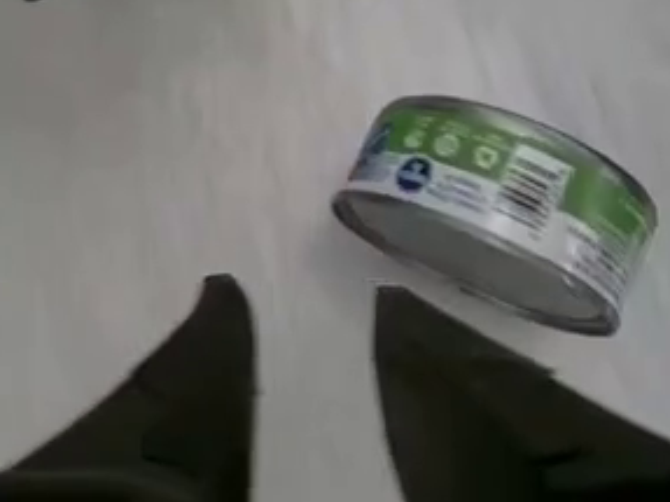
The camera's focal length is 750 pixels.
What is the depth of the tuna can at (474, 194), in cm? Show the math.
True size ≈ 7.4 cm
Endpoints: (365, 146), (636, 265)
Size in the image = √((636 - 365)² + (265 - 146)²) = 296 px
Distance = focal length × true size / size in the image = 750 × 7.4 / 296 = 18.8 cm
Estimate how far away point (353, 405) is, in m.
0.254
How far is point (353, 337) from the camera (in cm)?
25.9
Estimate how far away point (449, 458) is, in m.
0.076
